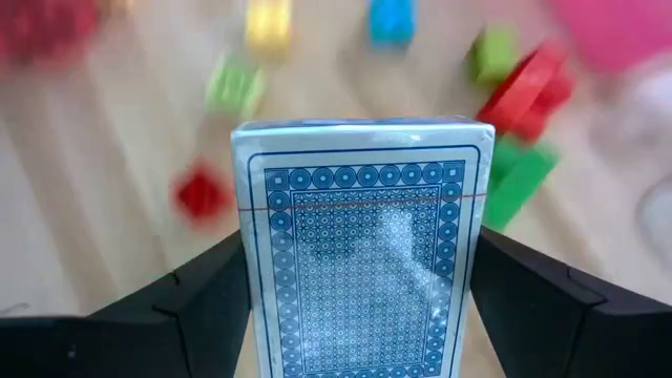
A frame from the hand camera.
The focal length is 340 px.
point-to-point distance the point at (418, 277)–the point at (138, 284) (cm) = 22.8
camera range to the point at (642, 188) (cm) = 24.0
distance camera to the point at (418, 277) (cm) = 9.7
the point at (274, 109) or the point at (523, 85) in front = point at (523, 85)
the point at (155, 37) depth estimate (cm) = 28.0
